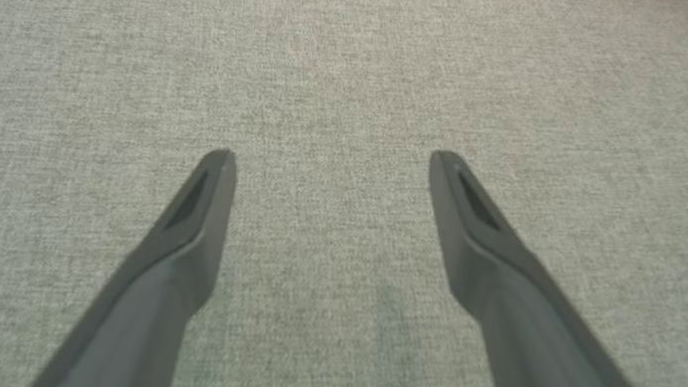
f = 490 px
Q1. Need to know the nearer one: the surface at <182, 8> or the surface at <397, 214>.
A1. surface at <397, 214>

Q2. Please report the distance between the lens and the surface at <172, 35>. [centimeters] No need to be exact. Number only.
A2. 17

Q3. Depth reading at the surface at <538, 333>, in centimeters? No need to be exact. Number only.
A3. 7

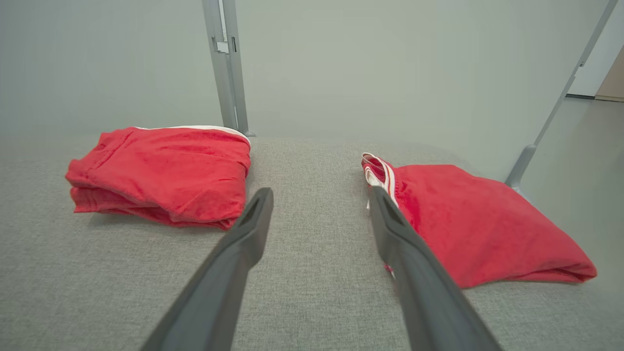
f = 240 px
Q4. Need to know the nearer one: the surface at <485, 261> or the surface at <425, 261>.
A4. surface at <425, 261>

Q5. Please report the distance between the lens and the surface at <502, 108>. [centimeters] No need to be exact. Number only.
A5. 69

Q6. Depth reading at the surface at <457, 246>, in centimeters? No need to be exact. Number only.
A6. 20

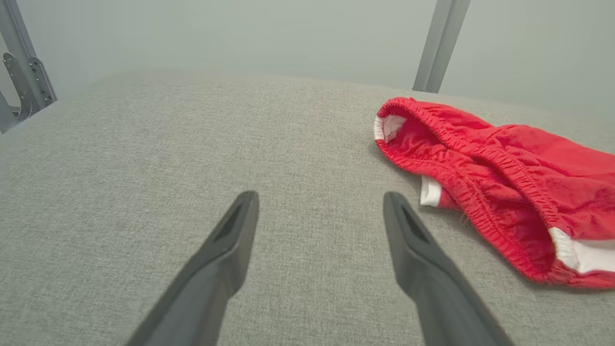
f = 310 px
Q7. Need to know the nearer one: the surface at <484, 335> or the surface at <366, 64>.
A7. surface at <484, 335>

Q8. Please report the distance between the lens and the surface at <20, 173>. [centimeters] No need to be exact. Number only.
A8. 24

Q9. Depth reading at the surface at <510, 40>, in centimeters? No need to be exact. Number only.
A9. 67

